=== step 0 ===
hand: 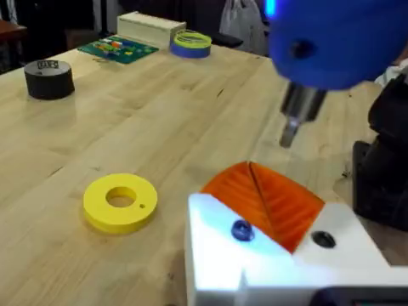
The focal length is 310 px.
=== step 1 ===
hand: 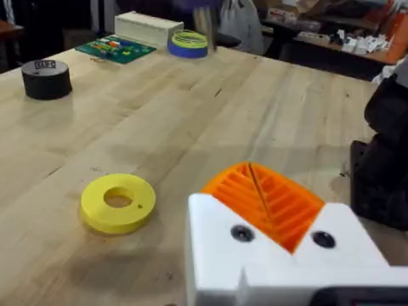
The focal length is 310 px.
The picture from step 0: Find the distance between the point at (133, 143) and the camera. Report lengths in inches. 19
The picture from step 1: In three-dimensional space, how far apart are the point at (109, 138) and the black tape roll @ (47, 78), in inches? 7
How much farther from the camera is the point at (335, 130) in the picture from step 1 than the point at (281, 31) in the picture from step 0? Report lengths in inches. 21
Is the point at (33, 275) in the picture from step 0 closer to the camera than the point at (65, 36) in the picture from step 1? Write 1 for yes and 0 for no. 1
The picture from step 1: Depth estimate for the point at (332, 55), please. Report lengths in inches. 75
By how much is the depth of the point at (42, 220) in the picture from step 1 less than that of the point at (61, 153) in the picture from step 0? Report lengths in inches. 4
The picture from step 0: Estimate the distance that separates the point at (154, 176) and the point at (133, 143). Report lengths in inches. 3
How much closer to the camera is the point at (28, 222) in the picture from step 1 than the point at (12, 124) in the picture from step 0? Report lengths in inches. 6
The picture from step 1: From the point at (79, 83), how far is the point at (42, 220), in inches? 15
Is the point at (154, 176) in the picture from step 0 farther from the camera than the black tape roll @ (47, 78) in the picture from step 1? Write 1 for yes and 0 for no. 0
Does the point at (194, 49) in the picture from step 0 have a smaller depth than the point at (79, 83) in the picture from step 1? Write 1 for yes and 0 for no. 0
